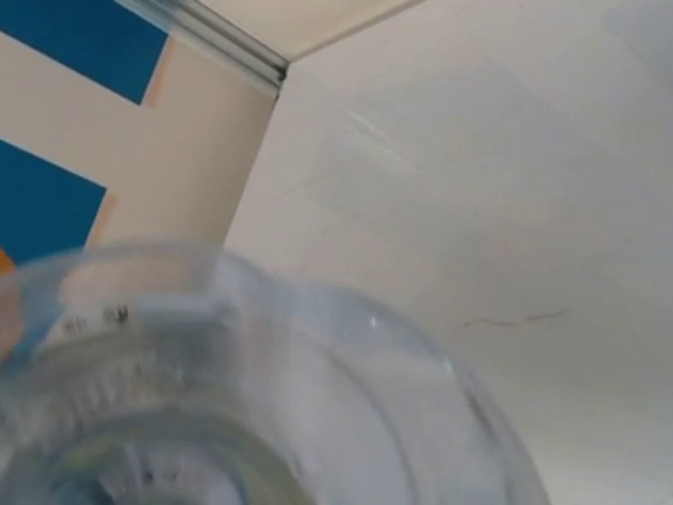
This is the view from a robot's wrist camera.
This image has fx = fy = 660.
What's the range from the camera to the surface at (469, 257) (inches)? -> 17.1 inches.
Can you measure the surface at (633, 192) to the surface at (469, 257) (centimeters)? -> 10.9 centimeters.
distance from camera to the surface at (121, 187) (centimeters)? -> 76.6 centimeters.
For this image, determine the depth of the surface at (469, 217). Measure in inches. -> 17.7 inches.
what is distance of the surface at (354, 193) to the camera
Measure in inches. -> 22.7 inches.
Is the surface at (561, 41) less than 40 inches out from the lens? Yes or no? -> Yes.
